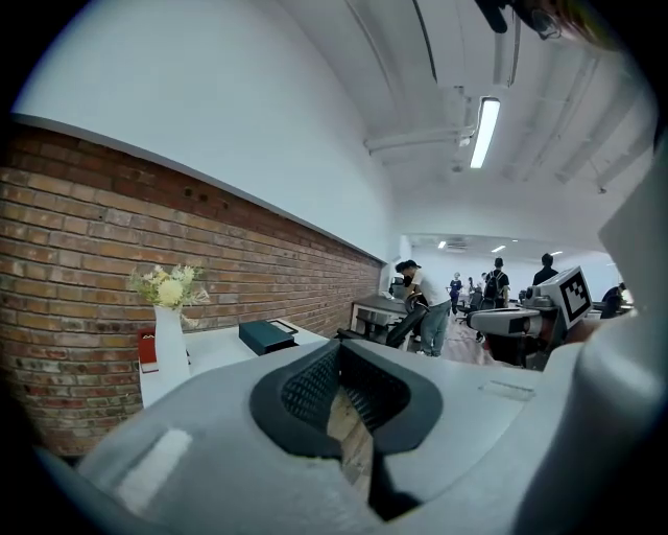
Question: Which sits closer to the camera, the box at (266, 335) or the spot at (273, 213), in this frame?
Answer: the box at (266, 335)

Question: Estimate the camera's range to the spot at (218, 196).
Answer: 63.4 cm

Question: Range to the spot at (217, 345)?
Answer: 53.7 cm

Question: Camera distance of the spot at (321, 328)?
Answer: 152.0 cm

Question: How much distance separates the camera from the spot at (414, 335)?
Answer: 281.5 cm

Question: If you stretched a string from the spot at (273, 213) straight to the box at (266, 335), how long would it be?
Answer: 71.9 cm

